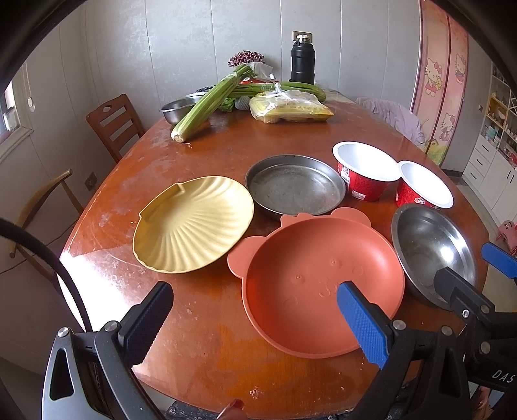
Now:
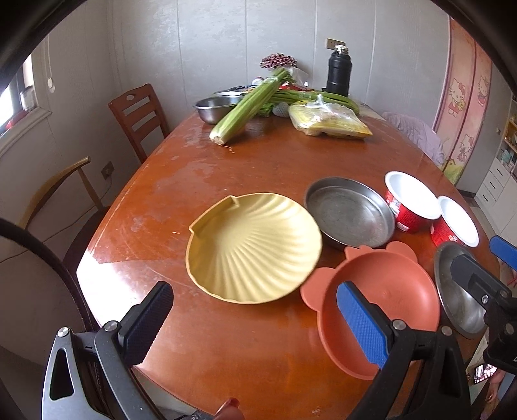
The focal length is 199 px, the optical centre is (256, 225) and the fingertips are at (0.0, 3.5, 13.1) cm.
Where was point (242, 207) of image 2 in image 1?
[188, 192]
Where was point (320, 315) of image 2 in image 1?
[244, 283]
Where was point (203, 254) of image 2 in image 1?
[150, 236]
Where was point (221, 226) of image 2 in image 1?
[168, 211]
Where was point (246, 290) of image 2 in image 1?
[182, 263]
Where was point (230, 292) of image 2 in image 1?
[169, 265]
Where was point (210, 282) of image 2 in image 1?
[152, 259]
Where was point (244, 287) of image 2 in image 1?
[182, 261]
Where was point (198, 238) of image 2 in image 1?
[146, 223]
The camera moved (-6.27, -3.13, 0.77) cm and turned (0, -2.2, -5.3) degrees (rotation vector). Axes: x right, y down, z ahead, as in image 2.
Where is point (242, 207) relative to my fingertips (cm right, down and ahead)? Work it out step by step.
Same point in image 1: (188, 192)
Lens distortion: too large to triangulate
Depth by eye ≈ 26.1 cm
Right of the camera = (x - centre x) × depth / focal length = (242 - 256) × 26.1 / 199 = -1.8 cm
Down from the camera = (y - centre y) × depth / focal length = (207 - 225) × 26.1 / 199 = -2.4 cm
From the fingertips = (right, down, depth) - fingertips = (-1.8, -2.4, 26.1) - (0.0, 3.5, 13.1) = (-1.8, -5.9, 13.0) cm
Between the fingers? no
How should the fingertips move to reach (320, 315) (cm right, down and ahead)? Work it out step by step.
Same point in image 1: (244, 283)
Lens distortion: too large to triangulate
Depth by eye ≈ 15.0 cm
Right of the camera ≈ 5.4 cm
Down from the camera ≈ 7.6 cm
From the fingertips = (right, down, depth) - fingertips = (5.4, 7.6, 15.0) - (0.0, 3.5, 13.1) = (5.4, 4.1, 1.9) cm
Between the fingers? no
